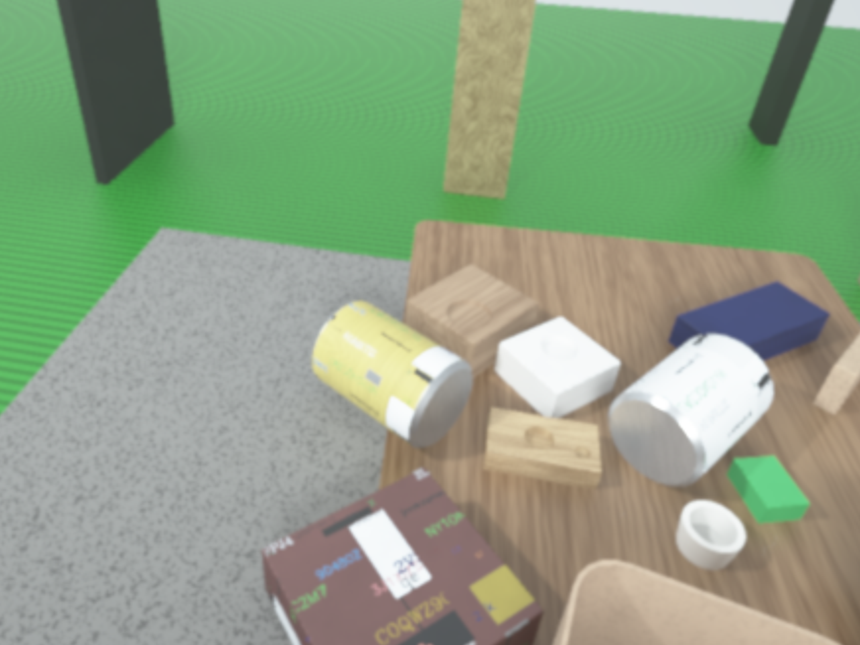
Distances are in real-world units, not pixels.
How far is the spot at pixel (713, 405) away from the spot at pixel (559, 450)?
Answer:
~11.0 cm
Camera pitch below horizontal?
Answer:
~39 deg
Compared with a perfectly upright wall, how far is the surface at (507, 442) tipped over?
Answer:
~89 deg
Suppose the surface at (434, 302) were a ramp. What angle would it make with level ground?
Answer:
~1 deg
